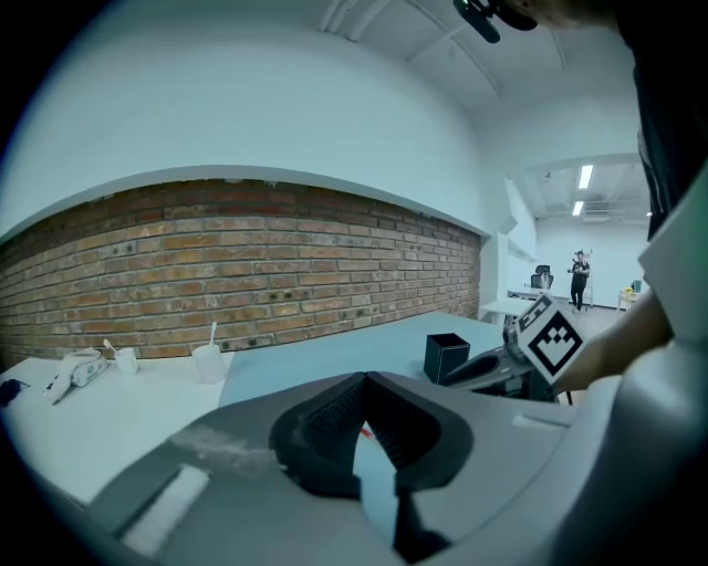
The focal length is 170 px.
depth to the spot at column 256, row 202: 0.543 m.
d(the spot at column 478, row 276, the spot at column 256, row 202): 1.856 m.
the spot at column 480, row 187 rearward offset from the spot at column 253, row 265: 0.624 m.
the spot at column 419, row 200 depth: 0.782 m.
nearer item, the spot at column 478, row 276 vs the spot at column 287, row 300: The spot at column 287, row 300.
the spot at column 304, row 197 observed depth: 0.633 m.
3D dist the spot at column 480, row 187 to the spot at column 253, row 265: 1.833 m.
